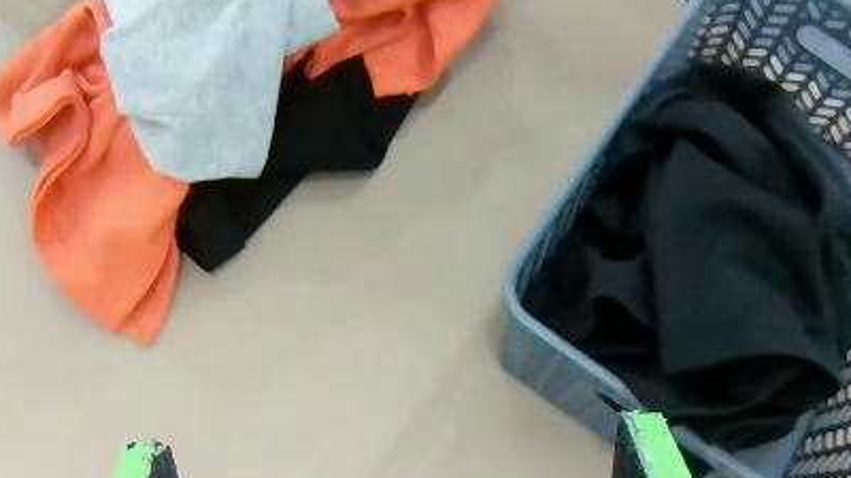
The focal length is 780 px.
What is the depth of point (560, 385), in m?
0.406
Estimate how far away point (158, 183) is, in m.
0.442
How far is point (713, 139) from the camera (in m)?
0.359
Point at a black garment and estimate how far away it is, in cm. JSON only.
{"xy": [335, 128], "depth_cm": 48.6}
